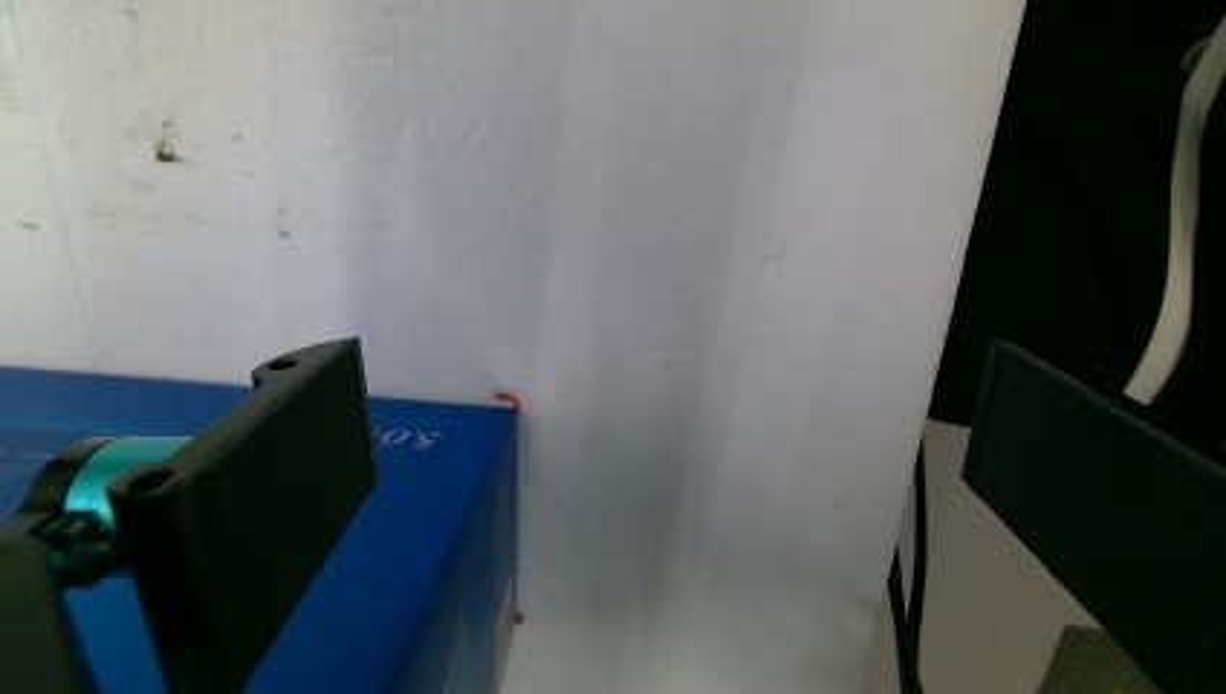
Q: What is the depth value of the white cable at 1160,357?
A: About 283 millimeters
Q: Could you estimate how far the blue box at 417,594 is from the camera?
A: About 135 millimeters
